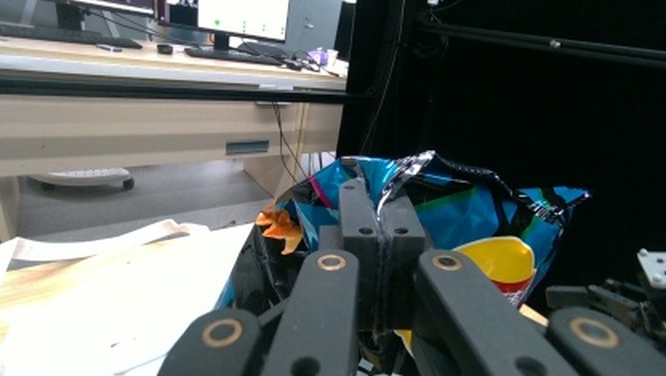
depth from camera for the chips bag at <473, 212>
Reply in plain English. I'd say 4.9 inches.
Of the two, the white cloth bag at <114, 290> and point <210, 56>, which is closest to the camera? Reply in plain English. Going with the white cloth bag at <114, 290>.
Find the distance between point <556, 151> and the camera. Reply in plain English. 45.6 inches, roughly.
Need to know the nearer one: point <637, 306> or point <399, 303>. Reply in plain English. Point <399, 303>.
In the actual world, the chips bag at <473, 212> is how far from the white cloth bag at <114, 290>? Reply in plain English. roughly 15.1 inches
